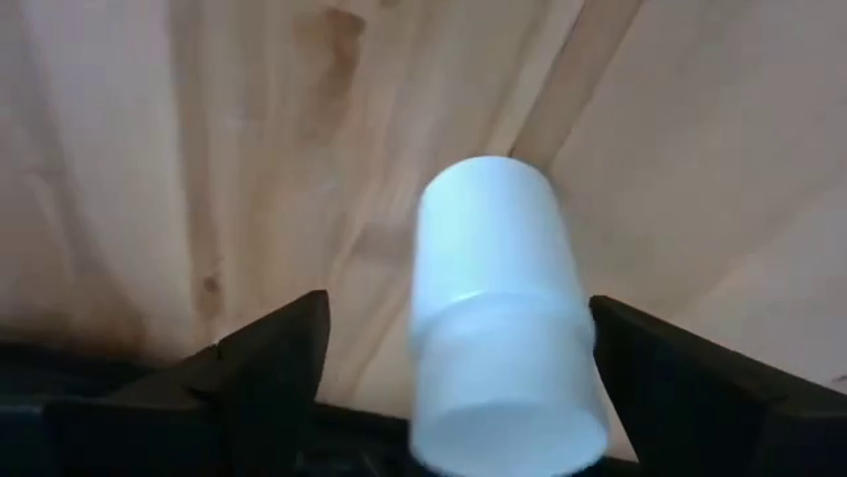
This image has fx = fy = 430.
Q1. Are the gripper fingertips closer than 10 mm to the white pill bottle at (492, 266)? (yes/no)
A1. No

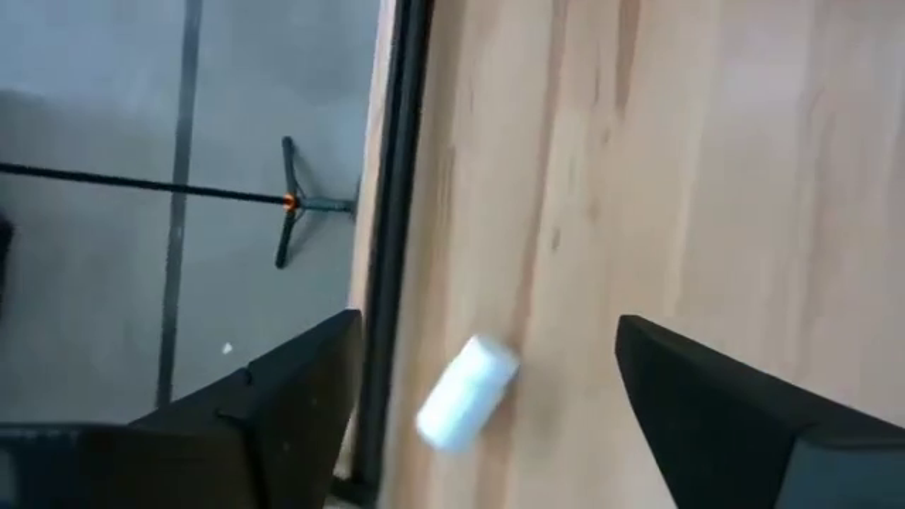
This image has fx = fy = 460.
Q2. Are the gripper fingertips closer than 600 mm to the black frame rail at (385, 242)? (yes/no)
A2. Yes

